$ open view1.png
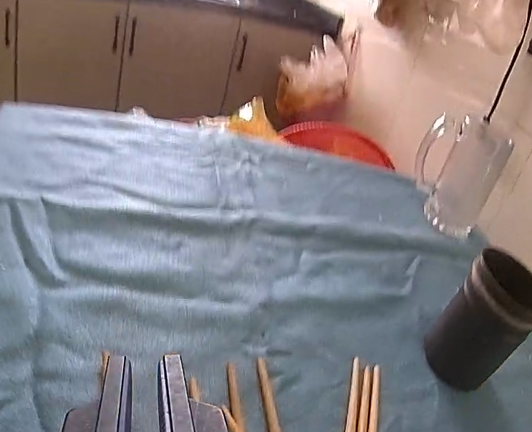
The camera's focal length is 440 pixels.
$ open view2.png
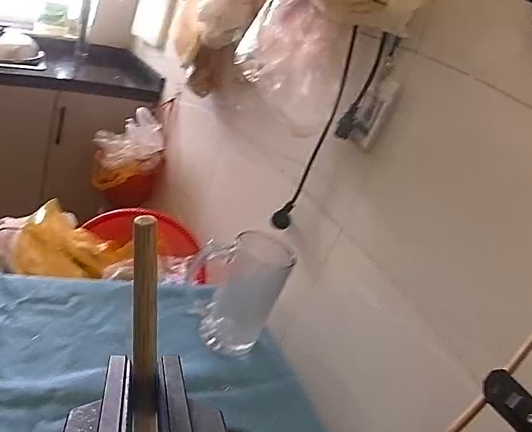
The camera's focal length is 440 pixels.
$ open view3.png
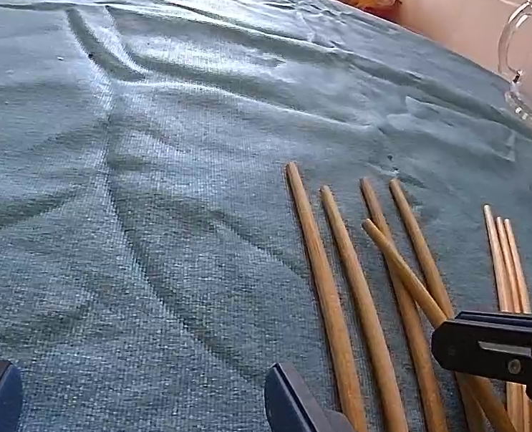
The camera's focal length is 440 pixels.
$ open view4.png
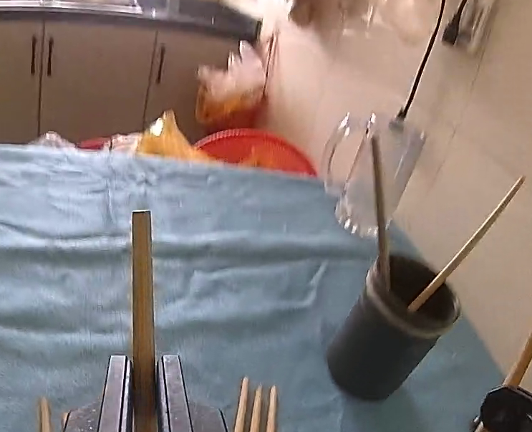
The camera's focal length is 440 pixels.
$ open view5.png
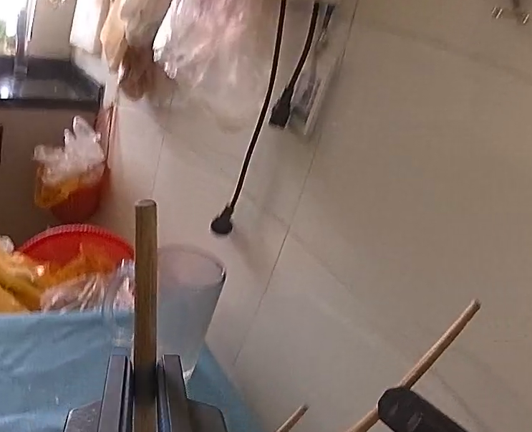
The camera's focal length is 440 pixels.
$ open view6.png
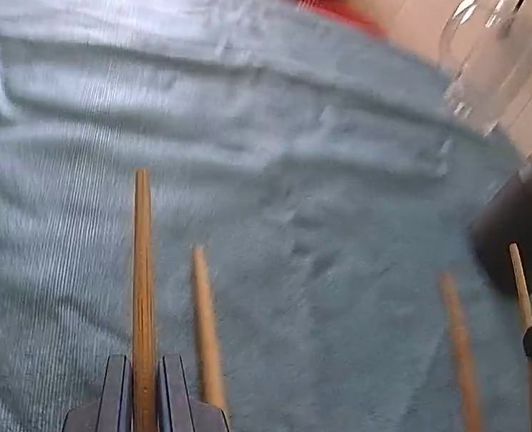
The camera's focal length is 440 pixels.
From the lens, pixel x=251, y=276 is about 20 centimeters away.
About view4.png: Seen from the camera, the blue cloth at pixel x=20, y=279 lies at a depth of 33 centimeters.
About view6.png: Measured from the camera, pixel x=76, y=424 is 8 centimeters away.
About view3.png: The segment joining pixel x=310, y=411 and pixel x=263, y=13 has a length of 38 centimeters.
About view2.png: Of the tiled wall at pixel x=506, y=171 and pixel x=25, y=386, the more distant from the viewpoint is the tiled wall at pixel x=506, y=171.
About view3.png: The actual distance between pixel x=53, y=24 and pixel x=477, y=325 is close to 30 centimeters.
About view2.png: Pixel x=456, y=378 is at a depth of 50 centimeters.
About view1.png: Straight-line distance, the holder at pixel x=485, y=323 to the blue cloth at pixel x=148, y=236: 29 centimeters.
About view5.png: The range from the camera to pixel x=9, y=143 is 119 centimeters.
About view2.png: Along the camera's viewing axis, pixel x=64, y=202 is 145 centimeters out.
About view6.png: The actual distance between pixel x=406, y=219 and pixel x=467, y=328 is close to 8 centimeters.
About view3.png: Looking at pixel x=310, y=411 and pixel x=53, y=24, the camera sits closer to pixel x=310, y=411.
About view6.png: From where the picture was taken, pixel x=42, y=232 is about 17 centimeters away.
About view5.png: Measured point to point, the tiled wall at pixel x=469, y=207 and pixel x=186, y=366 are 36 centimeters apart.
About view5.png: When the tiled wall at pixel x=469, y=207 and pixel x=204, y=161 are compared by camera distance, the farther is pixel x=204, y=161.
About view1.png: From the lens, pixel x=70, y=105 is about 141 centimeters away.
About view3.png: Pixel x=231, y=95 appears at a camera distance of 25 centimeters.
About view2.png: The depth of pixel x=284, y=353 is 79 centimeters.
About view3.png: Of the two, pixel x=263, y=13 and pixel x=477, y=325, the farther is pixel x=263, y=13.
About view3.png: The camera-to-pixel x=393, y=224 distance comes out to 22 centimeters.
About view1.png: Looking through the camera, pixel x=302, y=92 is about 131 centimeters away.
